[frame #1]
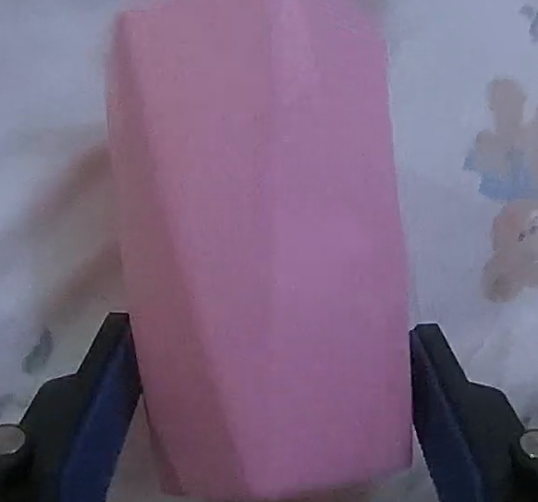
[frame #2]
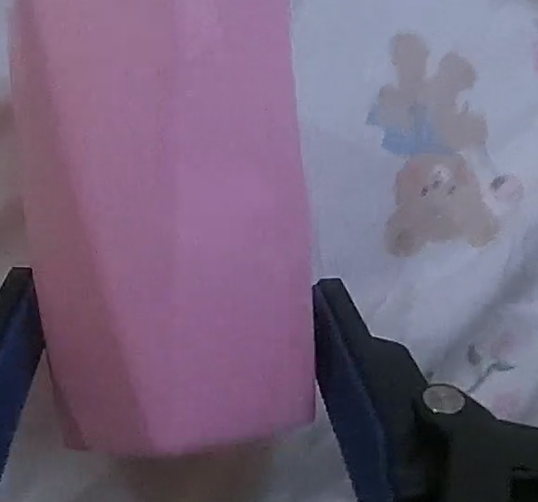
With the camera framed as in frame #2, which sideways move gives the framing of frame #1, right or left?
left
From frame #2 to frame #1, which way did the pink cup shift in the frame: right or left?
right
